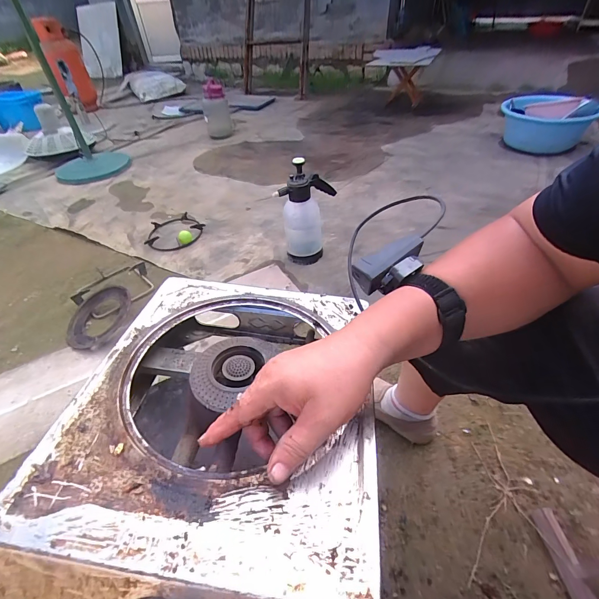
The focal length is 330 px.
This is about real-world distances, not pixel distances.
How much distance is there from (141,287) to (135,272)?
0.059 metres

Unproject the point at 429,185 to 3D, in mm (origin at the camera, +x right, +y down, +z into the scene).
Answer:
(547, -479, 1396)

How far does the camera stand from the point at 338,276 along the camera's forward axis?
106.6 centimetres

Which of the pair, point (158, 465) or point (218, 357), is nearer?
point (158, 465)

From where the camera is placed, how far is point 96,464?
0.899ft

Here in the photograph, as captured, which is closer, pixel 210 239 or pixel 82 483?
pixel 82 483

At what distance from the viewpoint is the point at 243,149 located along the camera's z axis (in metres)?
1.927

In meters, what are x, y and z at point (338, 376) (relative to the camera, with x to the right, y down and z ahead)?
(0.030, 0.058, 0.252)

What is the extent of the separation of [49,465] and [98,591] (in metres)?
0.104

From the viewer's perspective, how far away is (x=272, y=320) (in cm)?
50.3

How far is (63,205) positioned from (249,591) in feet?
6.241

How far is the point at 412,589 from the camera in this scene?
21.36 inches

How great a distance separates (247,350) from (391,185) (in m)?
1.227

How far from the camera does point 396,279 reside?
30.5cm

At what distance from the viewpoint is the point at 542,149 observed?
1.520 metres

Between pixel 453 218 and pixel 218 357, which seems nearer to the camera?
pixel 218 357

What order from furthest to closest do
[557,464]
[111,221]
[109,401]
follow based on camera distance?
[111,221] > [557,464] > [109,401]

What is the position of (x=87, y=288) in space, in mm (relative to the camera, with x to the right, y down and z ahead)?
(-719, -37, 1125)

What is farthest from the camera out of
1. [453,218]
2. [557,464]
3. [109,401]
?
[453,218]

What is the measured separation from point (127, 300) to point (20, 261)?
67.7 centimetres

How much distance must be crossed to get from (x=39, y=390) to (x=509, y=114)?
2.106m

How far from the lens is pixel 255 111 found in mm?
2374

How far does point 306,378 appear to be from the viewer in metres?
0.255
